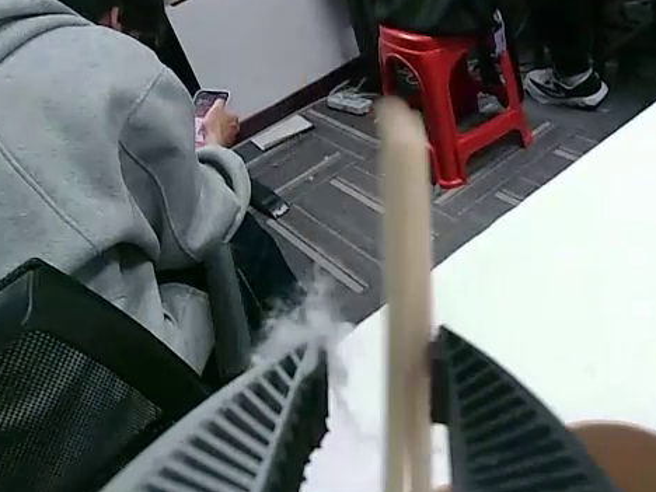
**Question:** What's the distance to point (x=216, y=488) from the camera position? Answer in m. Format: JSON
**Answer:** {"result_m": 0.090}

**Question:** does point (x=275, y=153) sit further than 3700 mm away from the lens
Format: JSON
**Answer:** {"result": false}

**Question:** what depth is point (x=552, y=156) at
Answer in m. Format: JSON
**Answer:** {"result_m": 1.729}

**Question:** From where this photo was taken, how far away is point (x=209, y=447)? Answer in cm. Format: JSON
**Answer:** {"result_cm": 9.7}

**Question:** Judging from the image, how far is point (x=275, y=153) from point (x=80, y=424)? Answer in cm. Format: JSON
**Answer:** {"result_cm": 163.6}

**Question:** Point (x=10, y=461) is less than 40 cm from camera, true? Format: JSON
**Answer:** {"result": false}

